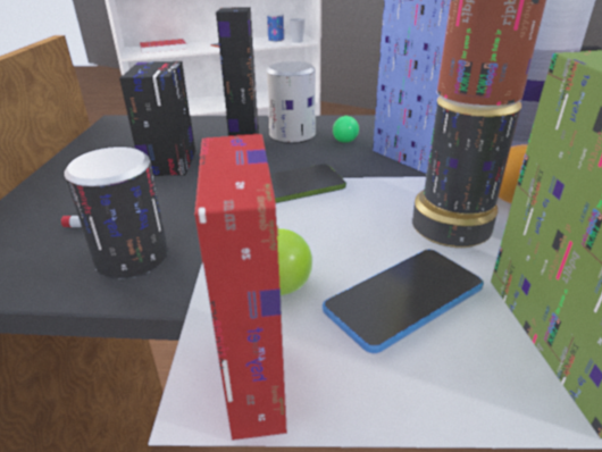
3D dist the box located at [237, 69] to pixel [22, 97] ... 34 cm
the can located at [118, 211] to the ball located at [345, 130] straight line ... 40 cm
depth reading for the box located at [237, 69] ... 63 cm
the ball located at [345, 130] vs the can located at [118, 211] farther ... The ball
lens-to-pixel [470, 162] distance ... 43 cm
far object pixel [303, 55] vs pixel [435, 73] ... Pixel [303, 55]
